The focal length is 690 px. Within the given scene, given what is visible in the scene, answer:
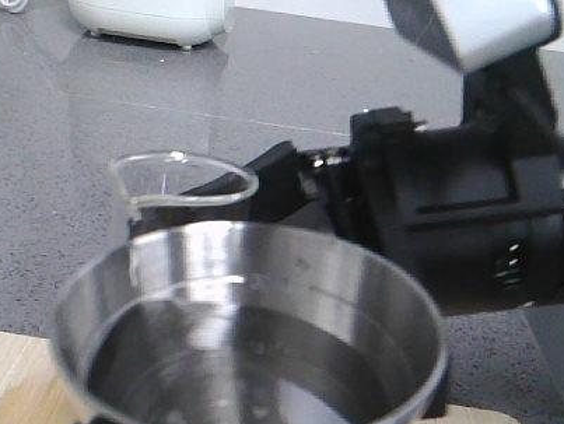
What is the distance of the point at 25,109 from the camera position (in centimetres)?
61.6

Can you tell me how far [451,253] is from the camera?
0.730 feet

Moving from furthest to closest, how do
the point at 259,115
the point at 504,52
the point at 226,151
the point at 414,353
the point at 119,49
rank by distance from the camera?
1. the point at 119,49
2. the point at 259,115
3. the point at 226,151
4. the point at 504,52
5. the point at 414,353

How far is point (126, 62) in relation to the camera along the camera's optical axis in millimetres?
803

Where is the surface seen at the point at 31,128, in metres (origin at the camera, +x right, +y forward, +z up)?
(-0.213, 0.579, 0.072)

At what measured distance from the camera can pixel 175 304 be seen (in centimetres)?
11.3

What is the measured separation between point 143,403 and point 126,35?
0.853 m

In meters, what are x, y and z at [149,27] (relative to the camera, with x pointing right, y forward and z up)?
(-0.170, 0.878, 0.235)

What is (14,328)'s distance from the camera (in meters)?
0.339

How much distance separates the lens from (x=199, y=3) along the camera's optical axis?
2.879 ft

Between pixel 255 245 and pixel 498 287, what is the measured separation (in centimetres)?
13.8

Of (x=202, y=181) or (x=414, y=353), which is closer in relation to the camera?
(x=414, y=353)

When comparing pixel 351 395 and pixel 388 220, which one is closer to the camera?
pixel 351 395

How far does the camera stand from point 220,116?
687 mm

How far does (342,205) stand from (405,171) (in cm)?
3.2

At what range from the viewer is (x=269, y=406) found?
0.115 m

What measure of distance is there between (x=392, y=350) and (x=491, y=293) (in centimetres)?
13.9

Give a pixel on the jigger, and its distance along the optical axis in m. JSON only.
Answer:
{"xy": [252, 342], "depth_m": 0.117}
